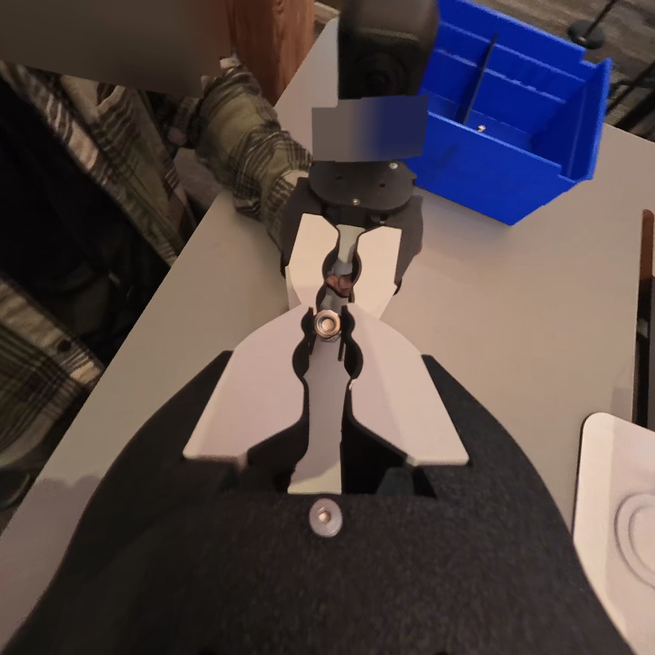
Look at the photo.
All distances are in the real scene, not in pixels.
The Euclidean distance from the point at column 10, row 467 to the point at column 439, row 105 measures 716 mm.
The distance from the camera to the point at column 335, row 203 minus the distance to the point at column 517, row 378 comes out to -150 mm.
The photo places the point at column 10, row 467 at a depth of 272 mm.
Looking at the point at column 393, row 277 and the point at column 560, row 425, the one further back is the point at column 560, row 425.
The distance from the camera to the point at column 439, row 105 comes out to 437 mm.
